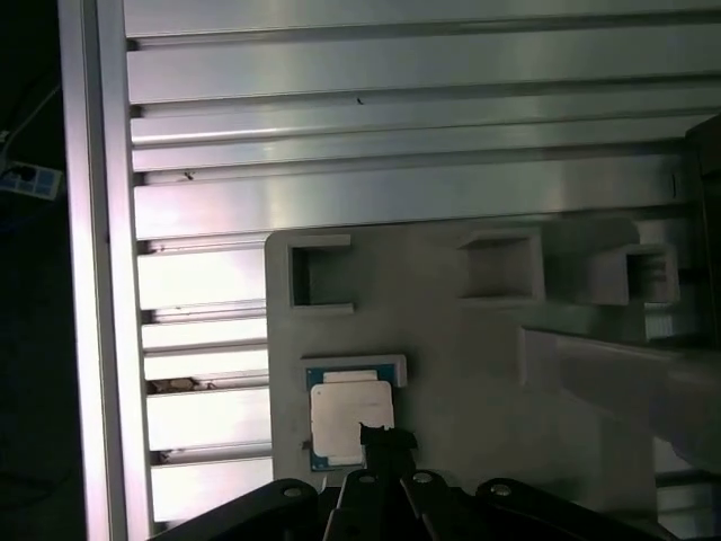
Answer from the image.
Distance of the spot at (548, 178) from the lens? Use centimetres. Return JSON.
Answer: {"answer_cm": 26.3}
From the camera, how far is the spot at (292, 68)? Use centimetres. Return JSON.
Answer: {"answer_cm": 26.1}
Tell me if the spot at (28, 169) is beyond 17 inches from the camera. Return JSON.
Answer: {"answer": true}
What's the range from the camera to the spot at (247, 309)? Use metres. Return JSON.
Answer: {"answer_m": 0.255}
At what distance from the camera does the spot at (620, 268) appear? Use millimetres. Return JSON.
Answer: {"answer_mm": 218}
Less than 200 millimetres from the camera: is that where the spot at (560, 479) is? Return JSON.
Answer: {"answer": false}
